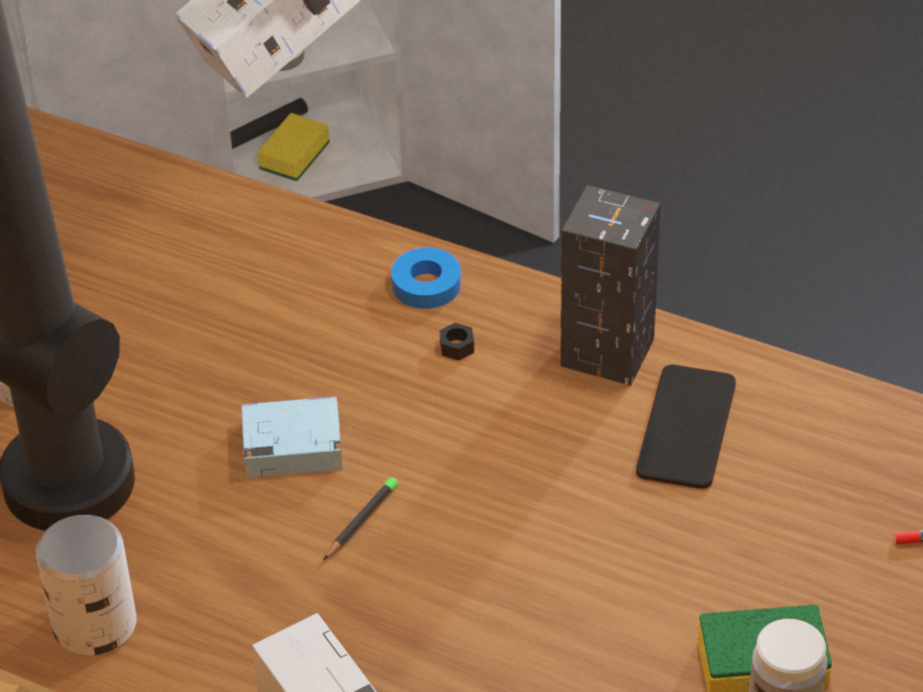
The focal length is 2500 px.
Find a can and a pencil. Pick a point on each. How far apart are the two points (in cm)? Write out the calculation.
Can: at (87, 584), depth ≈ 210.9 cm
Pencil: at (361, 516), depth ≈ 227.5 cm
Difference in the image plane ≈ 23.0 cm
Depth difference = 227.5 - 210.9 = 16.6 cm
Total distance = √(difference in the image plane² + depth difference²) = √(23.0² + 16.6²) = 28.4 cm
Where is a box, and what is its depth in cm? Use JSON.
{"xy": [609, 284], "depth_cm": 231.6}
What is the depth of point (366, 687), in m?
2.063
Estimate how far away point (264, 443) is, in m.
2.318
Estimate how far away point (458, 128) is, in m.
3.500
